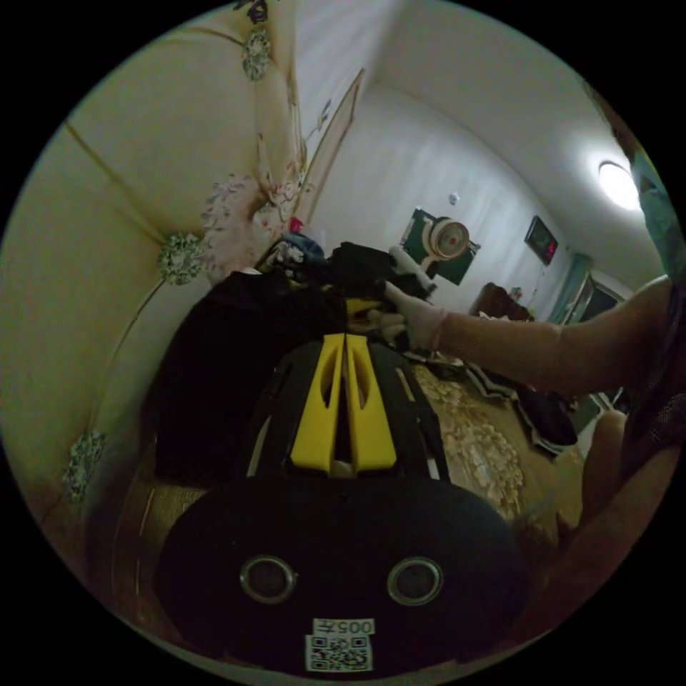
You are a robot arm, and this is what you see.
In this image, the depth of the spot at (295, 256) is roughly 1037 mm.
